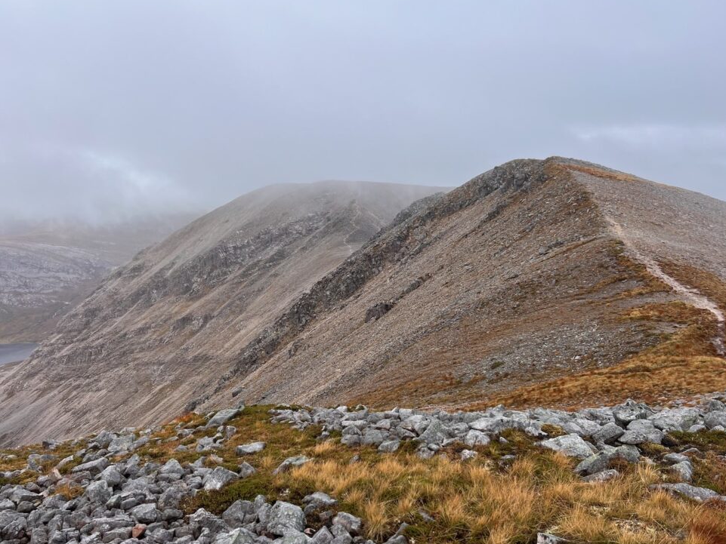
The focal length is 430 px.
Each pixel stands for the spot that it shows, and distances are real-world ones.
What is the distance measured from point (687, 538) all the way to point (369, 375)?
2655 centimetres

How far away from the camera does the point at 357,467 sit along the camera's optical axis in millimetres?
10222

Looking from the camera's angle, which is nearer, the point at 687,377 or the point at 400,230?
the point at 687,377

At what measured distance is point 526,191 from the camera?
53843mm

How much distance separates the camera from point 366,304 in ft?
177

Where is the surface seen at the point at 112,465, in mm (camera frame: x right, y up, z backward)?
(-6383, -4939, -11049)

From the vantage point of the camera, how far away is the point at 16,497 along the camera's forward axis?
998cm

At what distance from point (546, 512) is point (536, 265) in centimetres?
3026

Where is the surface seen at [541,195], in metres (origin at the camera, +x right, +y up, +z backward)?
(20.50, 8.76, -49.85)

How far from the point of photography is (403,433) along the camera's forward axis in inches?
486

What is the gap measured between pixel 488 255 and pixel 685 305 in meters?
21.0

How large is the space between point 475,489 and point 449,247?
153ft

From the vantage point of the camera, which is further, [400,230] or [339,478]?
[400,230]

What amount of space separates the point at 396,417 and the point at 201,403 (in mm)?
52506

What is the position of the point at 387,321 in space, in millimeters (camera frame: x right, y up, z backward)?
(2422, -4936, -43456)

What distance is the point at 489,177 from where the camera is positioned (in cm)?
6571

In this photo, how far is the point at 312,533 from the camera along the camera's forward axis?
303 inches

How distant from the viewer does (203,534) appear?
760 centimetres

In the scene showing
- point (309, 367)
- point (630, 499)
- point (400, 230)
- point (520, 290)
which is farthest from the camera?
point (400, 230)

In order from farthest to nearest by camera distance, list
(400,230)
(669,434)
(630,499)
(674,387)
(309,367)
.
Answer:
1. (400,230)
2. (309,367)
3. (674,387)
4. (669,434)
5. (630,499)

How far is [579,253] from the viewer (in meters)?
33.5

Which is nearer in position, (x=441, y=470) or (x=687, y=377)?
(x=441, y=470)

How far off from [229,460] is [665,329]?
2263 cm
